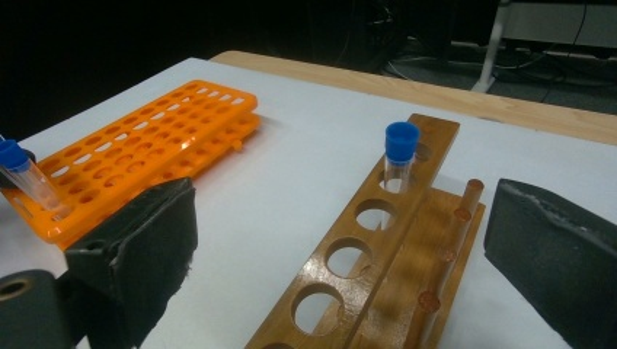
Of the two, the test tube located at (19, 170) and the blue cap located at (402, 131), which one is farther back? test tube
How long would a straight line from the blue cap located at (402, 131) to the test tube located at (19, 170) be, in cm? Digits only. 25.8
